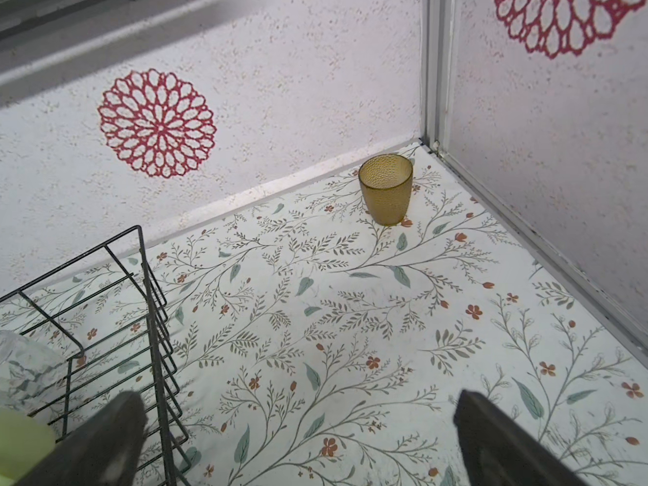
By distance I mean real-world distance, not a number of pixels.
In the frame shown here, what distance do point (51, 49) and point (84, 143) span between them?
0.125m

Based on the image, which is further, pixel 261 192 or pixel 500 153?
pixel 261 192

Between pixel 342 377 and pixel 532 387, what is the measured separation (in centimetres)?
18.2

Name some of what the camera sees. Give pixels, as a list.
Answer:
- amber tumbler (386, 187)
- clear glass (9, 370)
- black wire dish rack (146, 294)

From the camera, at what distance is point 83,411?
0.402 m

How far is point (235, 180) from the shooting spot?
0.599 meters

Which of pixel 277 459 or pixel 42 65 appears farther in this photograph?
pixel 42 65

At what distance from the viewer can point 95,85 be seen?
0.432 meters

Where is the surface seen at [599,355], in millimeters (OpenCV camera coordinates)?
(263, 100, 339)

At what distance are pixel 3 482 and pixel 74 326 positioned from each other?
0.252 metres

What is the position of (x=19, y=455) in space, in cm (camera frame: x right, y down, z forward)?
(-29.5, 19.1, 30.5)

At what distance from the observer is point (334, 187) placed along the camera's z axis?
57.7cm

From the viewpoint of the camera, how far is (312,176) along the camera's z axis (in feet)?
2.066

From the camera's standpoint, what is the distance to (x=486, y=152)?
21.38 inches

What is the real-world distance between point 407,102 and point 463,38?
0.135 m

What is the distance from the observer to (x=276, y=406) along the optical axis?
0.364m

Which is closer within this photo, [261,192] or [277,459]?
[277,459]

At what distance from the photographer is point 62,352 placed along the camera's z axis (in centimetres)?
46.7
